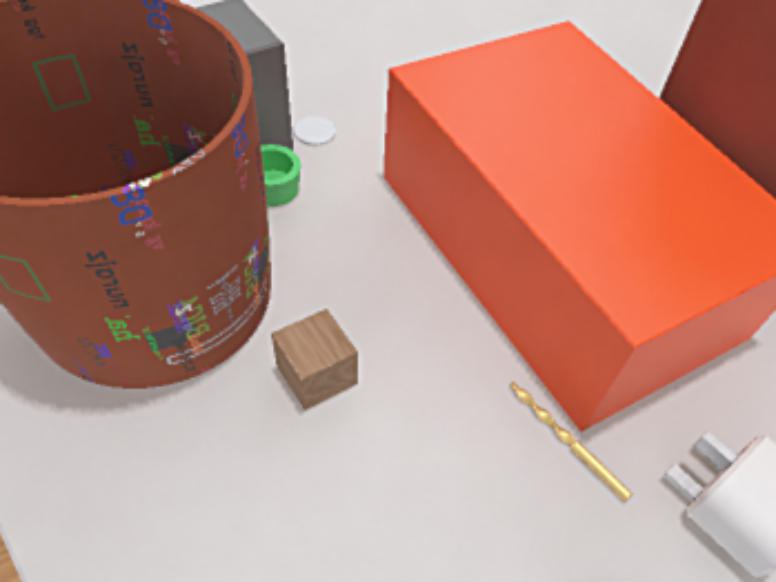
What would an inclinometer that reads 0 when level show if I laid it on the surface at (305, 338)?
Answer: roughly 0°
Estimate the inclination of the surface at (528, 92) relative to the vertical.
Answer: roughly 90°
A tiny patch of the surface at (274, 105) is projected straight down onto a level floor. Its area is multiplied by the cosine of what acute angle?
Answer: roughly 90°
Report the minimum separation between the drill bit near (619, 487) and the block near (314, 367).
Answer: roughly 7.0 centimeters
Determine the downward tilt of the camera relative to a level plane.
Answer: roughly 51°
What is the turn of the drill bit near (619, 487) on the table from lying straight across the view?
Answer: roughly 51°
